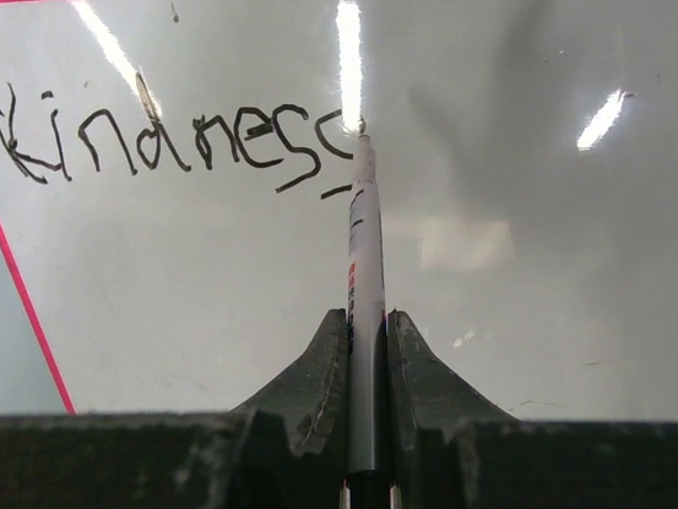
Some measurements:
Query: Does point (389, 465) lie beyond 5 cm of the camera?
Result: Yes
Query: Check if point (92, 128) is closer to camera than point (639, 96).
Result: No
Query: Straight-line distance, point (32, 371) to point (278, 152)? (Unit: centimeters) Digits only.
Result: 33.6
